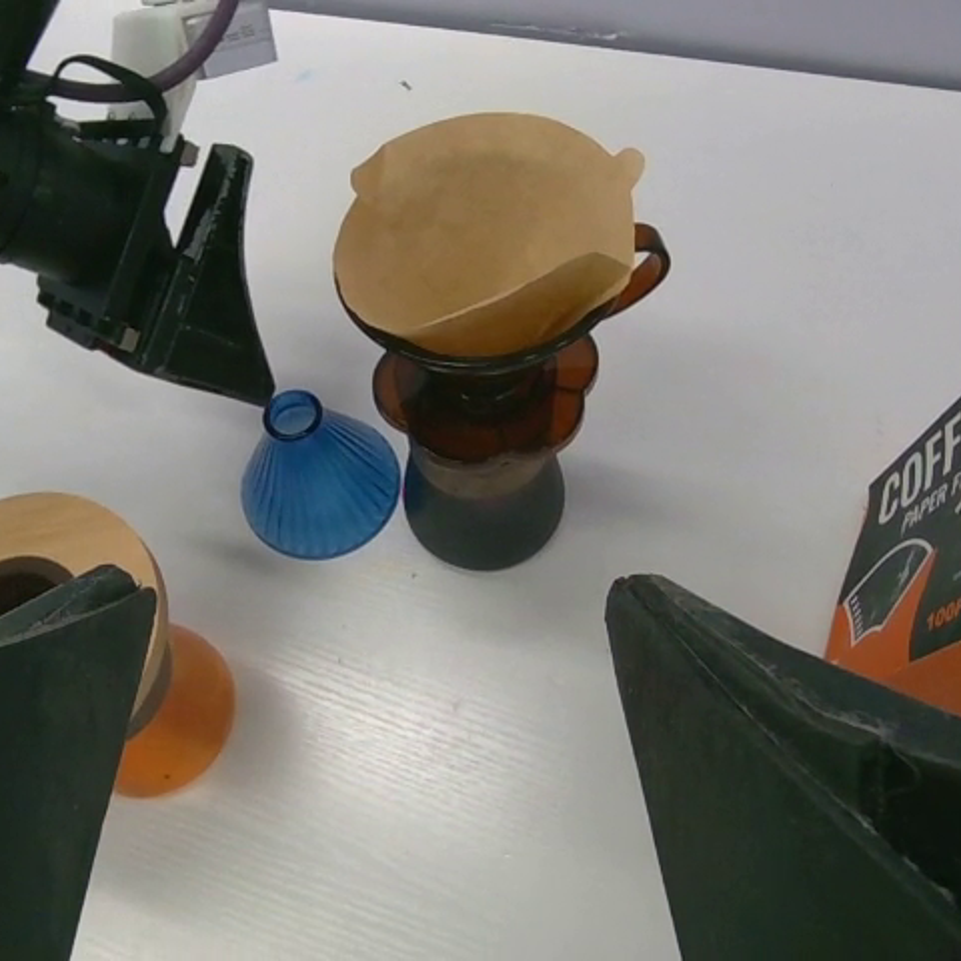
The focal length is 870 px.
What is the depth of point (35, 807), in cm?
10.3
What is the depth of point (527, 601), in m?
0.465
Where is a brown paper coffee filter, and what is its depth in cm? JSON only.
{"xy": [483, 249], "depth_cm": 34.8}
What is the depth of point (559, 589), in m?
0.465
